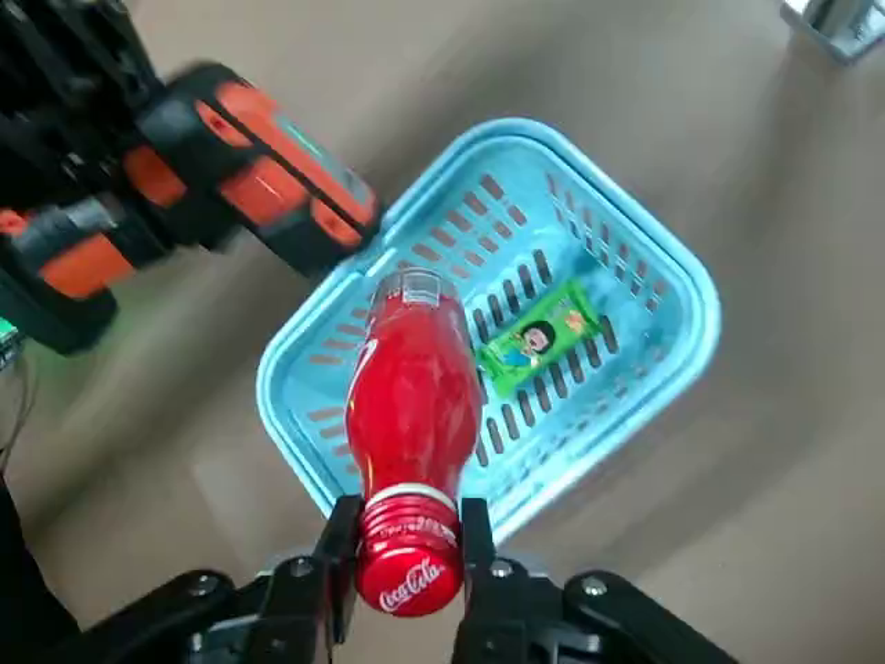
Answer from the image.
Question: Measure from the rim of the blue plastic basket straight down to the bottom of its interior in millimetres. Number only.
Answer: 179

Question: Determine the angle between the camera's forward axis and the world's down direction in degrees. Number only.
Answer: 21

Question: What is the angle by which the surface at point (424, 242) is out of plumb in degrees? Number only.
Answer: 7

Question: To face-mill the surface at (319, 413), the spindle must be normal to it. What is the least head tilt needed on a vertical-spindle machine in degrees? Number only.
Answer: 85

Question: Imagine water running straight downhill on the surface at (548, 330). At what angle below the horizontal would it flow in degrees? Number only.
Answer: 7

